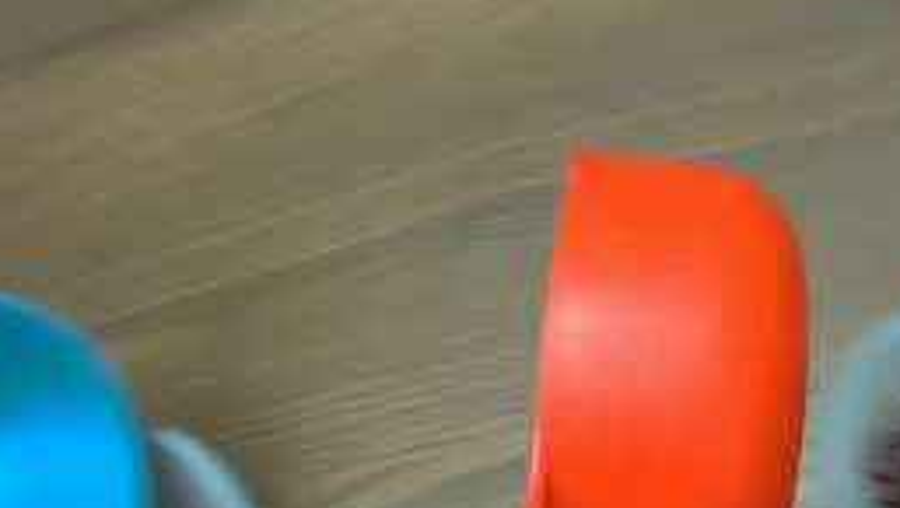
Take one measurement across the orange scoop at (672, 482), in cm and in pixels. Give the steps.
True span: about 2.8 cm
Opposite edges: (530, 466), (790, 497)
Span in the image = sqrt((790 - 530)^2 + (497 - 466)^2) = 262 px
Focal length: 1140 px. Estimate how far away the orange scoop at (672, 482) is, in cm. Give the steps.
Depth = focal length * true span / span in the image = 1140 * 2.8 / 262 = 12.2 cm
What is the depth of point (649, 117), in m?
0.43
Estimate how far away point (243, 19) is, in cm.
50.8
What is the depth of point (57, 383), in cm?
36.0
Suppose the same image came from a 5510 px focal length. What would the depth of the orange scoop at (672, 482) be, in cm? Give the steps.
Depth = focal length * true span / span in the image = 5510 * 2.8 / 262 = 58.9 cm
